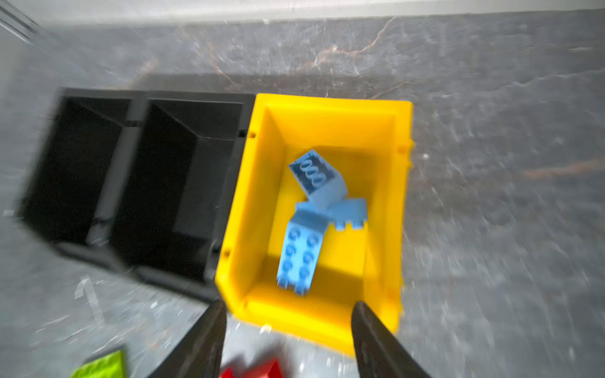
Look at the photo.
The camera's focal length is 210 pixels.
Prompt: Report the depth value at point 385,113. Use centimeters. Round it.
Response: ~15 centimeters

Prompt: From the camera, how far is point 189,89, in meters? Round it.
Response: ~0.30 meters

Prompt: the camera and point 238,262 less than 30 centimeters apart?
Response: yes

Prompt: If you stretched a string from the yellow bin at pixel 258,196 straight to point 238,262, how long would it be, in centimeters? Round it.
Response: ~5 centimeters

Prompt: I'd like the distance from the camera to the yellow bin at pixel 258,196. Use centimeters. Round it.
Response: ~18 centimeters

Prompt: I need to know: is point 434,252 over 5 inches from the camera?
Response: yes

